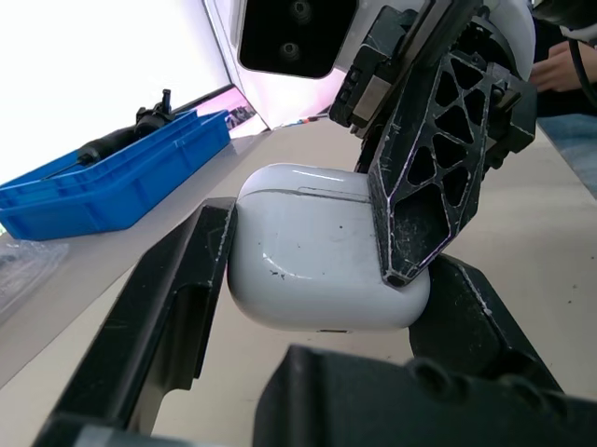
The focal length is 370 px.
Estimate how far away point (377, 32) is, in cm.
10.2
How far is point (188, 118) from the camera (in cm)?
62.0
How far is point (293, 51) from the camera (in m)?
0.13
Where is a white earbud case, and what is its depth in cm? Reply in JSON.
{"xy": [308, 270], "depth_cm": 7.6}
